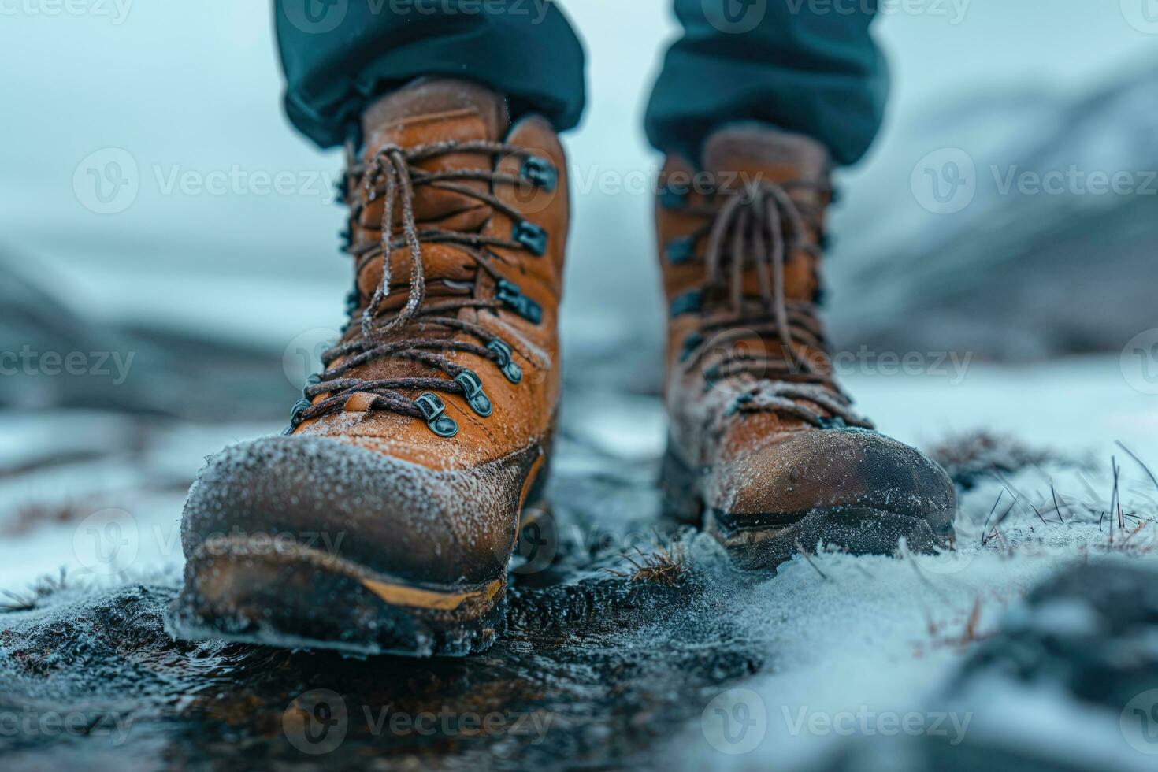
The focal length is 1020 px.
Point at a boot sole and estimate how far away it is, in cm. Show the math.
Position in the image: (336, 597)
Opposite edges: (169, 608), (502, 594)
Apparent span = √((502 - 169)² + (608 - 594)²) = 333 px
Physical span ≈ 10.2 cm
Depth = focal length × physical span / apparent span = 1020 × 10.2 / 333 = 31.2 cm
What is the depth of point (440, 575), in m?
0.331
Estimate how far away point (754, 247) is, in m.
0.530
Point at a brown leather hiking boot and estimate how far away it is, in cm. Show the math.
Position in the image: (402, 404)
Opposite edges: (314, 645), (504, 103)
Apparent span = √((504 - 314)² + (645 - 103)²) = 574 px
Physical span ≈ 22.1 cm
Depth = focal length × physical span / apparent span = 1020 × 22.1 / 574 = 39.3 cm
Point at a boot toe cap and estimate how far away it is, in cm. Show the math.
Position in the image: (358, 508)
Opposite edges: (191, 490), (513, 525)
Apparent span = √((513 - 191)² + (525 - 490)²) = 324 px
Physical span ≈ 10.3 cm
Depth = focal length × physical span / apparent span = 1020 × 10.3 / 324 = 32.4 cm
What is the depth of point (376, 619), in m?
0.313
